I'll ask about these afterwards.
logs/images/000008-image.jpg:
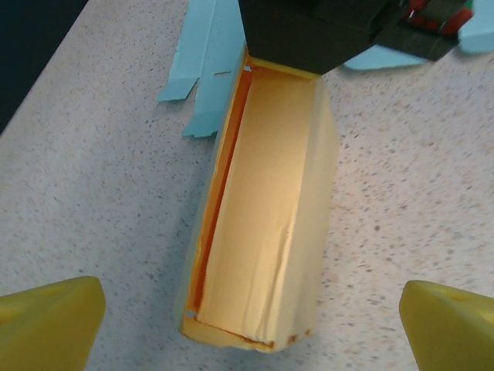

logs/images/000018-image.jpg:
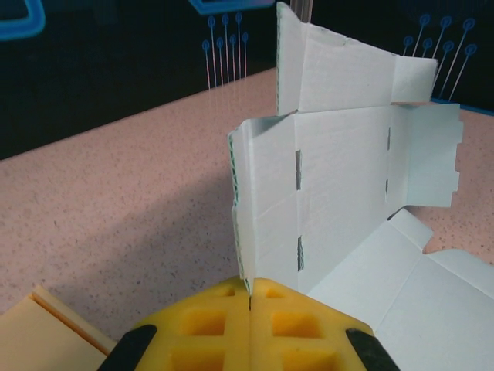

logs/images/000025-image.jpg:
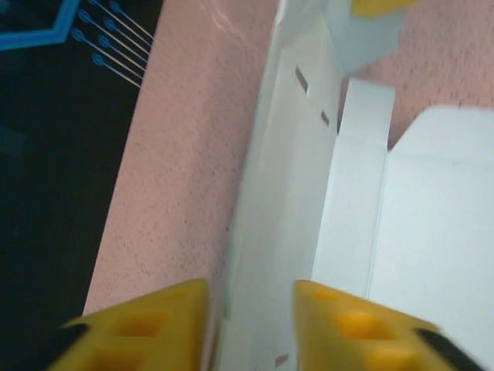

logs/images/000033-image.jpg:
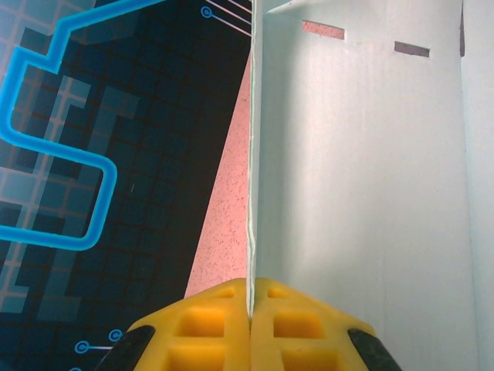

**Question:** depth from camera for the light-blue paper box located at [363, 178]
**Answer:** 12.2 cm.

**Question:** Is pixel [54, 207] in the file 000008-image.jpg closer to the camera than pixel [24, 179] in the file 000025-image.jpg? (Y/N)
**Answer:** Y.

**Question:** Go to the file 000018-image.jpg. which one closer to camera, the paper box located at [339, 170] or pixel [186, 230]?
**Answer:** The paper box located at [339, 170].

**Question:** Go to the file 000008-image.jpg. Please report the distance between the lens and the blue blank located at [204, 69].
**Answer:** 33.6 cm.

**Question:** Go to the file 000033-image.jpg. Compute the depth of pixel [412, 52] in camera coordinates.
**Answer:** 13.1 cm.

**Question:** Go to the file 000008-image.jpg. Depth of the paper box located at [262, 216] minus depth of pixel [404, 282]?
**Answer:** -5.9 cm.

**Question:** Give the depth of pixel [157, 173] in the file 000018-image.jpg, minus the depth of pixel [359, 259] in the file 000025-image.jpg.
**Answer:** 17.5 cm.

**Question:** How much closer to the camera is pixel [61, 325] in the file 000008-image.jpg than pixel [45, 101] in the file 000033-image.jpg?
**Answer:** 30.5 cm.

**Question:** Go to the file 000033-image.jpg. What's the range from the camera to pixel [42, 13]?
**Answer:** 37.5 cm.

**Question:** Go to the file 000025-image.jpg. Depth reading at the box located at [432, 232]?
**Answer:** 20.2 cm.

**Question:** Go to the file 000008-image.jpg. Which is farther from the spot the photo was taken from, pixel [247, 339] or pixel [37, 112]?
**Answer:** Pixel [37, 112].

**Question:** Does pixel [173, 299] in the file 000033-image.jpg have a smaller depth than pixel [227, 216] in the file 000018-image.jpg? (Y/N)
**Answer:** N.

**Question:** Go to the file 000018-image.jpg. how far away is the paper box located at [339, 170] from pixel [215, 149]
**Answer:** 26.8 cm.

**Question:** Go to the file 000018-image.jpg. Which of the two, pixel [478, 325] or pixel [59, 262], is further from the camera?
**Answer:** Pixel [59, 262].

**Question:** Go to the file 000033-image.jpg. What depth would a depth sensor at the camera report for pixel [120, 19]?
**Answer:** 41.3 cm.

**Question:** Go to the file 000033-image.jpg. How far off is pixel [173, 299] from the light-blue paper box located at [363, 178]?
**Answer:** 41.4 cm.

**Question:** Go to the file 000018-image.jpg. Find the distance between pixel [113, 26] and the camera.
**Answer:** 43.8 cm.

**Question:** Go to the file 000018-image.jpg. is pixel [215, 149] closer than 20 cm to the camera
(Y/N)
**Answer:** N.

